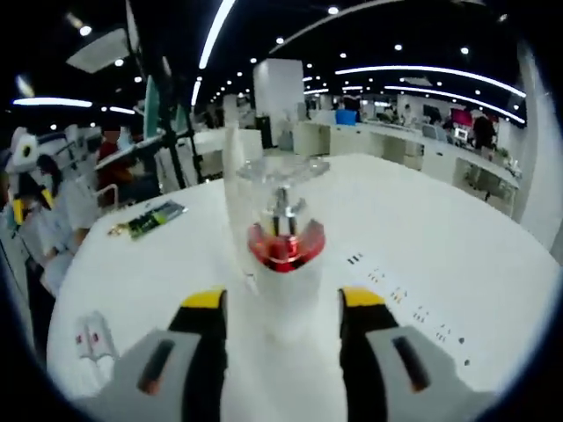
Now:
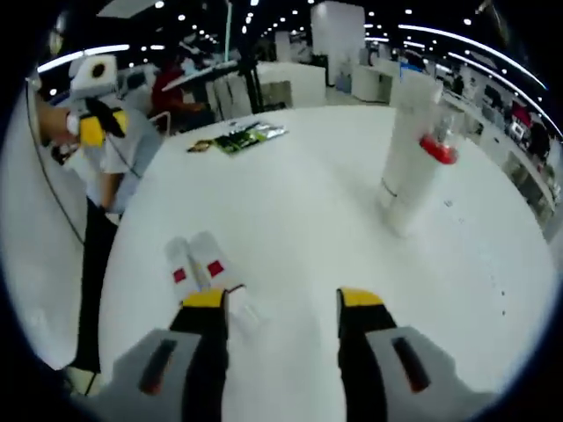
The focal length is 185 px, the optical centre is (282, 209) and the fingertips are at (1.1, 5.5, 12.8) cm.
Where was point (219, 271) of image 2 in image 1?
[98, 340]
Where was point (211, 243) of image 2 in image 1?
[97, 319]
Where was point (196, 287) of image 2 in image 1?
[88, 349]
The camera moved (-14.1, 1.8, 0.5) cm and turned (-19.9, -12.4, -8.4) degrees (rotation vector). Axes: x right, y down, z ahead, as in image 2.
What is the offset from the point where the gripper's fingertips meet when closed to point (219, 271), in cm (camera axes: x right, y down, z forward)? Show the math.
Same point in image 1: (98, 340)
Lens distortion: too large to triangulate
Depth ≈ 16.1 cm
Right of the camera ≈ -6.0 cm
Down from the camera ≈ 5.9 cm
Offset = (right, down, depth) − fingertips = (-6.0, 5.9, 16.1) − (1.1, 5.5, 12.8) = (-7.1, 0.4, 3.3) cm
Would closing now pinch that exact spot? no
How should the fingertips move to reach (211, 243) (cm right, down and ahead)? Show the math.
Same point in image 1: (97, 319)
Lens distortion: too large to triangulate
Depth ≈ 18.4 cm
Right of the camera ≈ -7.6 cm
Down from the camera ≈ 3.7 cm
Offset = (right, down, depth) − fingertips = (-7.6, 3.7, 18.4) − (1.1, 5.5, 12.8) = (-8.7, -1.8, 5.6) cm
Would closing now pinch that exact spot? no
